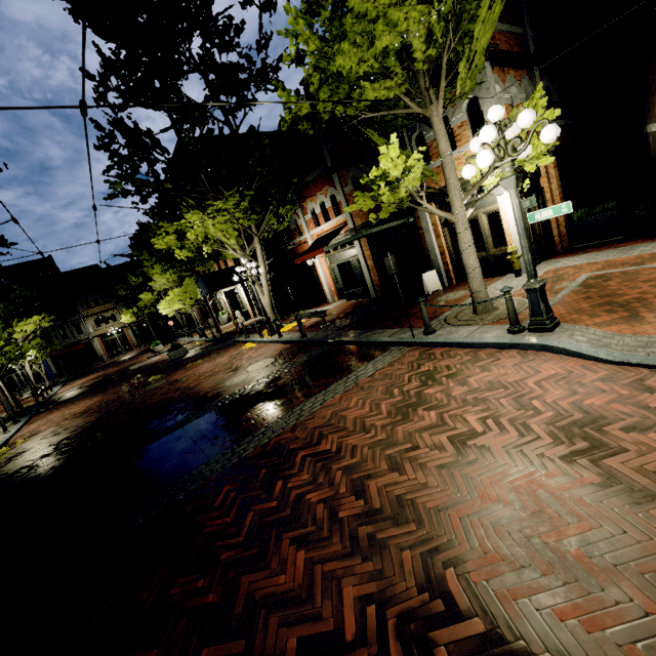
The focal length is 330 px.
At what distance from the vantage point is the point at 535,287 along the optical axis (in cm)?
544

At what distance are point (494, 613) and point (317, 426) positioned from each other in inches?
137

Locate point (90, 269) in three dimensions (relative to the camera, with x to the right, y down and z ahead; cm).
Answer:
(-3154, -783, 4359)

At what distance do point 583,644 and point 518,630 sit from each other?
33cm

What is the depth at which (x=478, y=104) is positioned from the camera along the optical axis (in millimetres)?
9539

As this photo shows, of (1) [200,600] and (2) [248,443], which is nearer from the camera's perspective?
(1) [200,600]

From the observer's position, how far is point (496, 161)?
5273 millimetres

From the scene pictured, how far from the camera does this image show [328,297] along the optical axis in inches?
775

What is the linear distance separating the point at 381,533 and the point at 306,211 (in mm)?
17587

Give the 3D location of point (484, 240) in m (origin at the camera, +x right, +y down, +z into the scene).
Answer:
(5.18, -2.90, 10.87)

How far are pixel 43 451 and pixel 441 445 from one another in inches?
462

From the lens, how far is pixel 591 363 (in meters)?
4.47

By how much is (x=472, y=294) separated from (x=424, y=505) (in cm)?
576

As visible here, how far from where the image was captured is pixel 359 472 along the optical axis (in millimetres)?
3926

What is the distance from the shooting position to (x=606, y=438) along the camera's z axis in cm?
318

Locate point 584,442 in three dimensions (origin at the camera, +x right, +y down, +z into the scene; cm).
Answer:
(252, 112, 322)

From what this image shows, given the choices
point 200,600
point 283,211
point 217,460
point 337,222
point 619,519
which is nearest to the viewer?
point 619,519

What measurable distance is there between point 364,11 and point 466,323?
6.08 metres

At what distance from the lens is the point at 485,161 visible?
15.6 feet

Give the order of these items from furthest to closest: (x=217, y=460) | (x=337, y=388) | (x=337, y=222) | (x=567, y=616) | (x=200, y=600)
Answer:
(x=337, y=222)
(x=337, y=388)
(x=217, y=460)
(x=200, y=600)
(x=567, y=616)

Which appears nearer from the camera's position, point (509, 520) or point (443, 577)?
point (443, 577)

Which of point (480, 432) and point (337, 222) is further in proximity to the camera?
point (337, 222)

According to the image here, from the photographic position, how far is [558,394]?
161 inches
